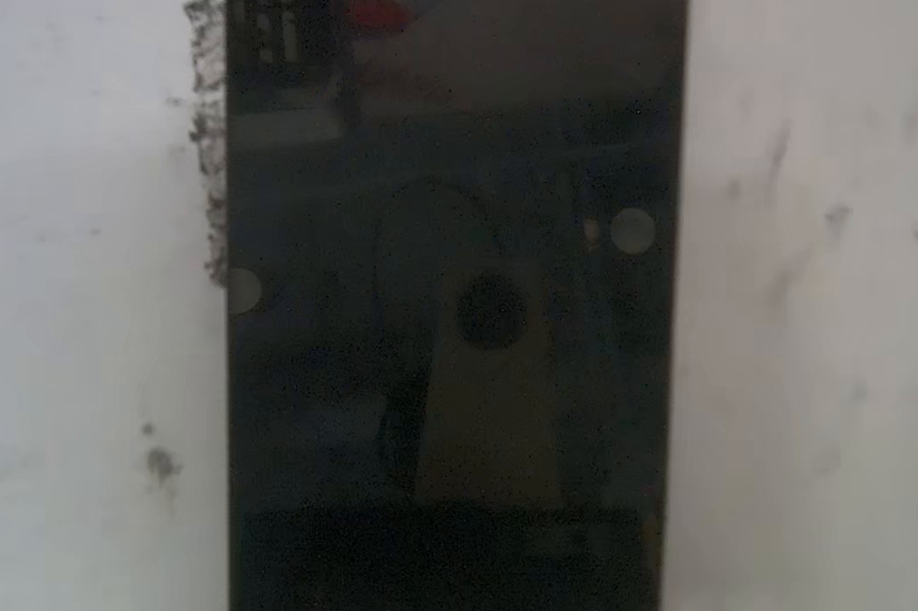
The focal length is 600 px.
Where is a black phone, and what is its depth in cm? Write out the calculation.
Location: (453, 72)
Endpoints: (228, 315), (671, 322)
Size in pixels = √((671 - 228)² + (322 - 315)²) = 443 px
Physical size ≈ 7.2 cm
Distance from the camera = focal length · physical size / size in pixels = 600 · 7.2 / 443 = 9.8 cm
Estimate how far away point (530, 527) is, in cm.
10.0
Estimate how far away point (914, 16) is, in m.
0.107
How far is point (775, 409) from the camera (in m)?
0.109
